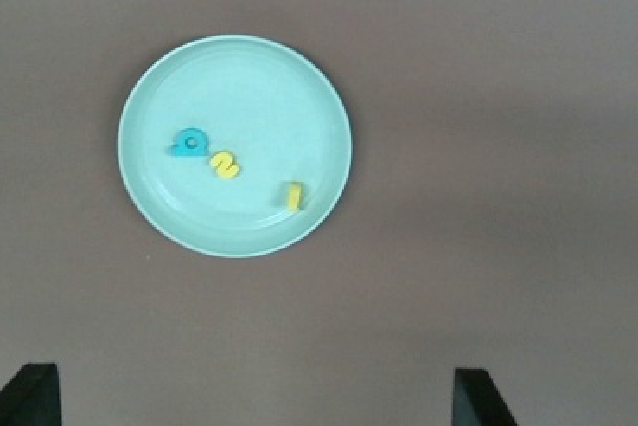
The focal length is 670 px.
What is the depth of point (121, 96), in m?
0.581
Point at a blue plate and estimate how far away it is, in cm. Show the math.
Pixel: (230, 120)
Edge pixels: (118, 146), (350, 146)
Size in pixels = 350 - 118 = 232 px
True size ≈ 19.8 cm
Distance = focal length × true size / size in pixels = 670 × 19.8 / 232 = 57.2 cm
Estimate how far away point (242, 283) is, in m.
0.635
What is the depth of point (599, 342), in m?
0.661
